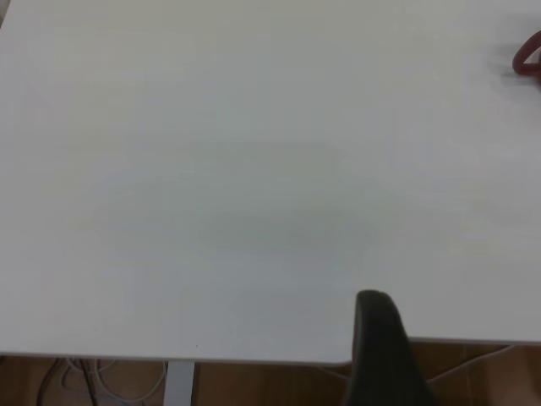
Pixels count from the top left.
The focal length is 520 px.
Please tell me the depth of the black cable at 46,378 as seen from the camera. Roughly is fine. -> The camera is 135 cm from the black cable at 46,378.
